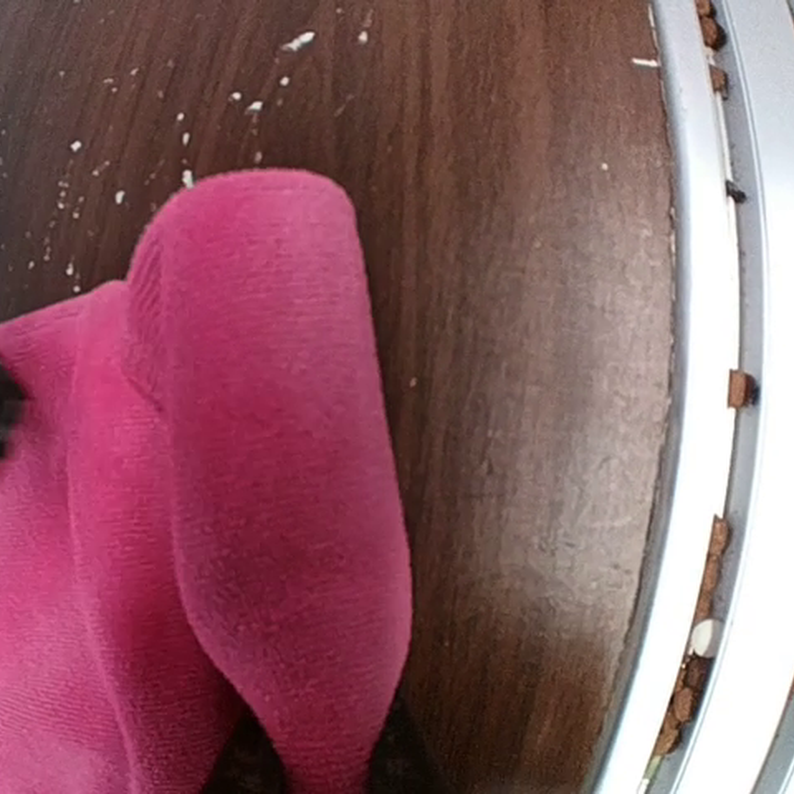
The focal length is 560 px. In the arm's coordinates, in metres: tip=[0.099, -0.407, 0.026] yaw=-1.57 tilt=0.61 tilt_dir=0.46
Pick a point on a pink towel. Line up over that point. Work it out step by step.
Pink towel: pixel (119, 550)
Spot straight below the gripper: (348, 675)
Gap right in the image ≈ -0.038 m
Gap up in the image ≈ 0.028 m
Image right, in the arm's axes = (cos(yaw), sin(yaw)) = (cos(-1.57), sin(-1.57)) = (0.001, -1.000)
Image up, in the arm's axes = (-sin(yaw), cos(yaw)) = (1.000, 0.001)
Move = gap right * image right + gap up * image up = -0.038 * (0.001, -1.000) + 0.028 * (1.000, 0.001) = (0.028, 0.038) m
Goal = tip + move = (0.099, -0.407) + (0.028, 0.038) = (0.127, -0.369) m
Distance to move = sqrt(0.028^2 + 0.038^2) = 0.047 m
Lined up to begin with (within 0.02 m)? 0.047 >= 0.02, so no
